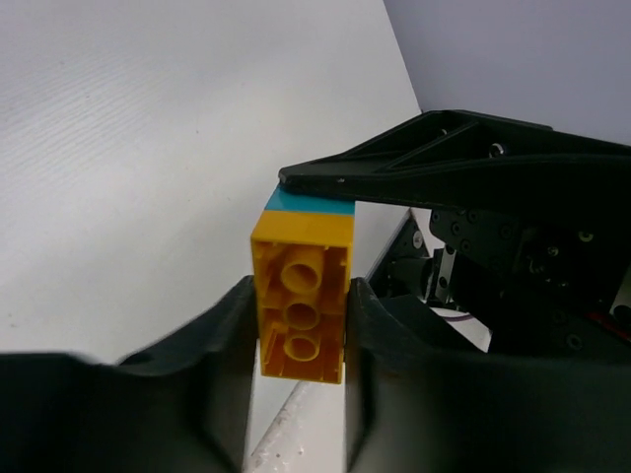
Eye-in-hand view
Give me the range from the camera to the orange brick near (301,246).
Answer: 0.122 meters.
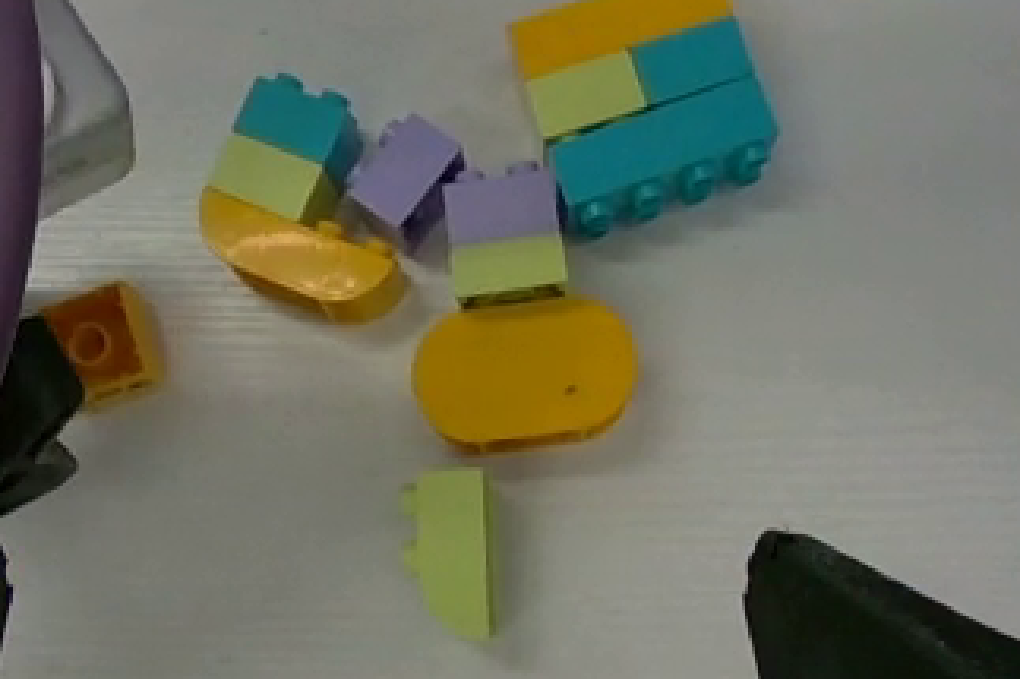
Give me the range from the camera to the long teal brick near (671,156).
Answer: 0.353 meters.
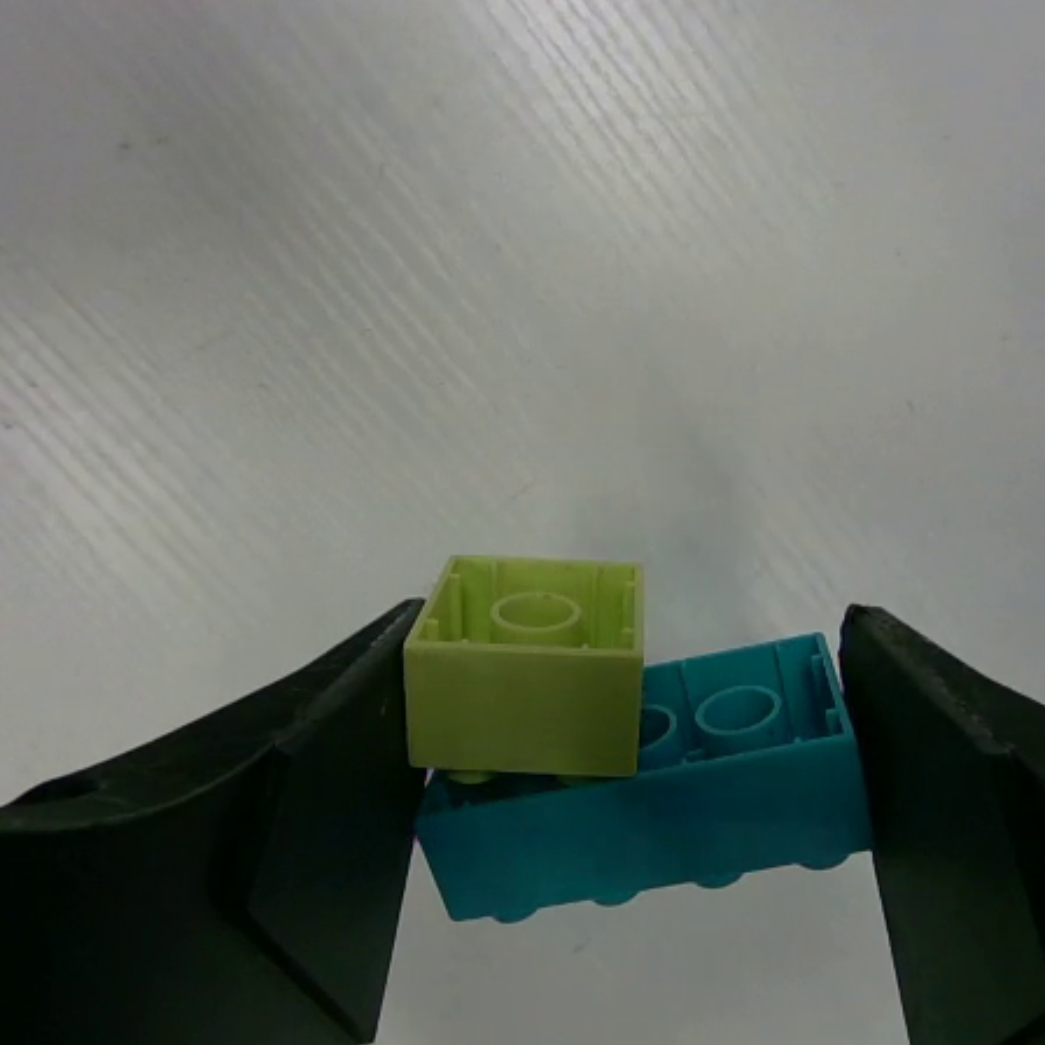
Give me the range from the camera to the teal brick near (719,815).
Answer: 0.128 meters.
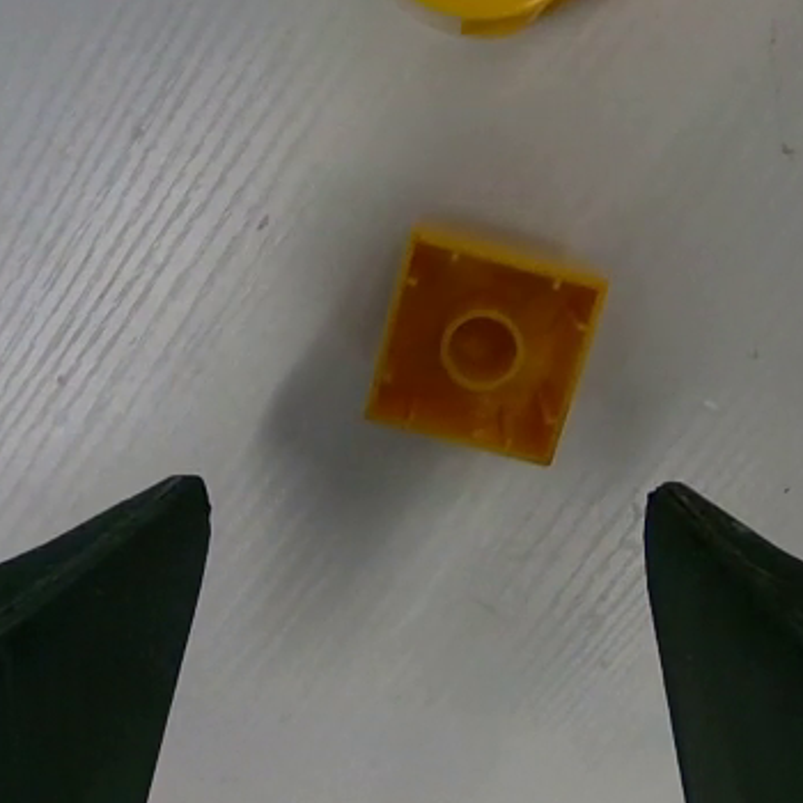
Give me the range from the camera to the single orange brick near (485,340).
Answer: 0.141 meters.
